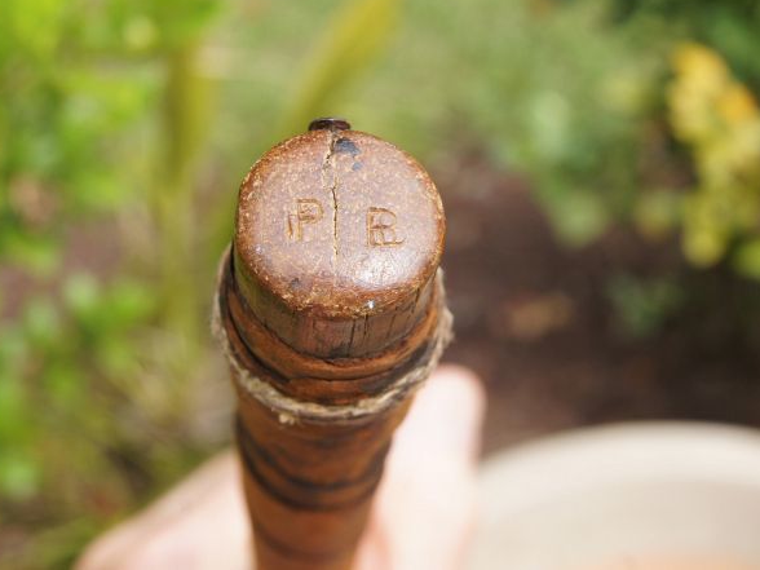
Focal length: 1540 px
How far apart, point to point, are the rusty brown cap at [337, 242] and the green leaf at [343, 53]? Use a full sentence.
The rusty brown cap at [337, 242] and the green leaf at [343, 53] are 43.7 cm apart.

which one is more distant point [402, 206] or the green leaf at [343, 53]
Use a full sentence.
Between the green leaf at [343, 53] and point [402, 206], the one that lies farther from the camera is the green leaf at [343, 53].

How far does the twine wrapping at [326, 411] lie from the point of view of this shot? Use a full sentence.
Along the camera's viewing axis, the twine wrapping at [326, 411] is 24.6 cm out.

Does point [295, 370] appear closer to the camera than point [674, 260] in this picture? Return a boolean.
True

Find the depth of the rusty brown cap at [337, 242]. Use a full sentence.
The rusty brown cap at [337, 242] appears at a camera distance of 23.3 cm.

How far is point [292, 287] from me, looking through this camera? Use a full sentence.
Seen from the camera, point [292, 287] lies at a depth of 23.0 cm.

